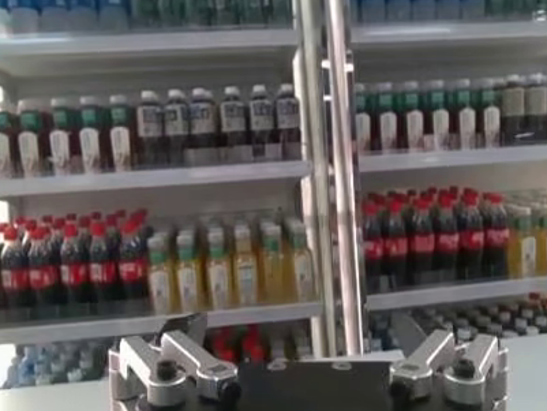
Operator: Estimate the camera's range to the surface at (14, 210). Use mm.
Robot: About 1430 millimetres.
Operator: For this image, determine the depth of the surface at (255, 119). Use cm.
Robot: About 117.4 centimetres.
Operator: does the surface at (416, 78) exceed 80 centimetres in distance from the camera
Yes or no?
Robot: Yes.
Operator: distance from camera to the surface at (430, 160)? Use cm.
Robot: About 118.4 centimetres.
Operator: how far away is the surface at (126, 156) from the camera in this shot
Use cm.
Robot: About 113.6 centimetres.
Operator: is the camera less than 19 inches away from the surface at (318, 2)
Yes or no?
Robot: No.
